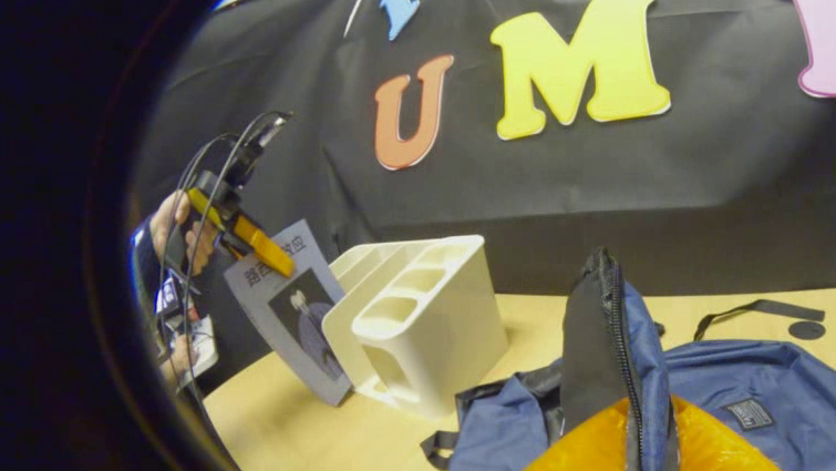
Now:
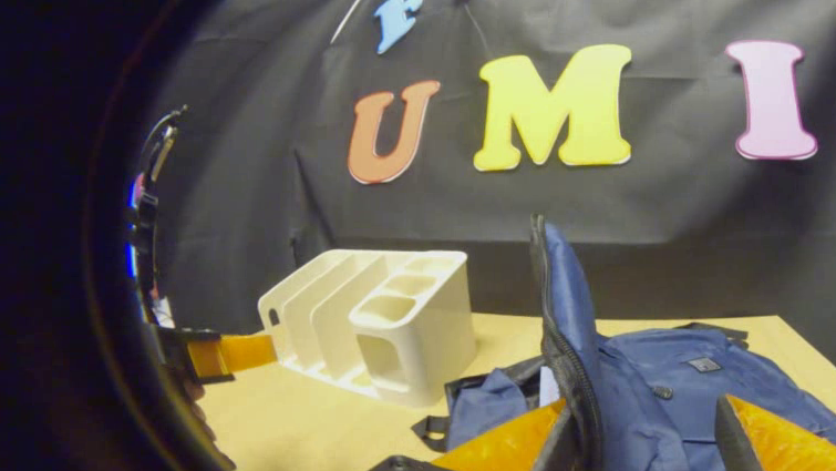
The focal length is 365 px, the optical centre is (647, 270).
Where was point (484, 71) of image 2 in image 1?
[495, 35]
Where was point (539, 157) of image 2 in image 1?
[567, 117]
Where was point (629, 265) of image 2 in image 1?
[683, 233]
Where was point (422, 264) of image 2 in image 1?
[438, 253]
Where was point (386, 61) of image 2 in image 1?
[398, 46]
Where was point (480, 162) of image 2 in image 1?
[503, 131]
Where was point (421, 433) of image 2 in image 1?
[429, 451]
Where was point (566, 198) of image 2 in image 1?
[602, 160]
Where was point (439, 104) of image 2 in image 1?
[455, 77]
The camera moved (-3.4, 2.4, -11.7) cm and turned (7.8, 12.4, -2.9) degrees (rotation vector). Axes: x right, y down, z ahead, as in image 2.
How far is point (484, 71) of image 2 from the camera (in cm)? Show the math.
Match in image 1: (495, 35)
Lens distortion: too large to triangulate
Depth by eye ~ 69.7 cm
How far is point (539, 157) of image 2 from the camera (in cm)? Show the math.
Match in image 1: (567, 117)
Lens distortion: too large to triangulate
Depth by eye ~ 71.3 cm
